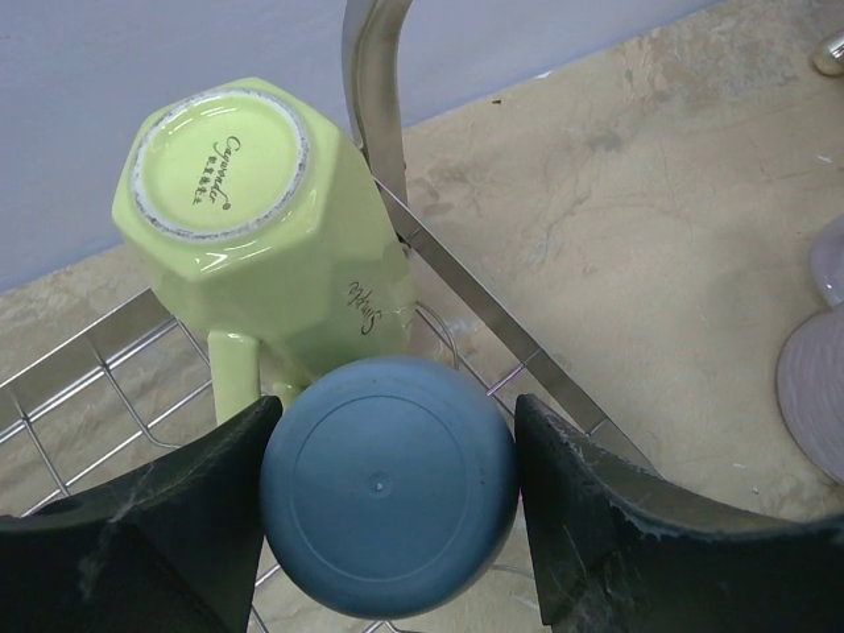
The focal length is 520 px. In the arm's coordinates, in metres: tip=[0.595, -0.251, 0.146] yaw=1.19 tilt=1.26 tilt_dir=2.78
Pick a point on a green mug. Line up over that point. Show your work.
Green mug: pixel (251, 214)
Going straight down, the gripper lands at: (400, 407)
Error right in the image ≈ -0.034 m
Error up in the image ≈ 0.039 m
Image right, in the arm's axes = (cos(yaw), sin(yaw)) = (cos(1.19), sin(1.19)) = (0.372, 0.928)
Image up, in the arm's axes = (-sin(yaw), cos(yaw)) = (-0.928, 0.372)
Move = error right × image right + error up × image up = -0.034 × (0.372, 0.928) + 0.039 × (-0.928, 0.372) = (-0.049, -0.017) m
Goal = tip + move = (0.595, -0.251) + (-0.049, -0.017) = (0.546, -0.268) m
Length of the move = √((-0.049)² + (-0.017)²) = 0.052 m
Lined up before moving (within 0.02 m)? 0.052 ≥ 0.02, so no
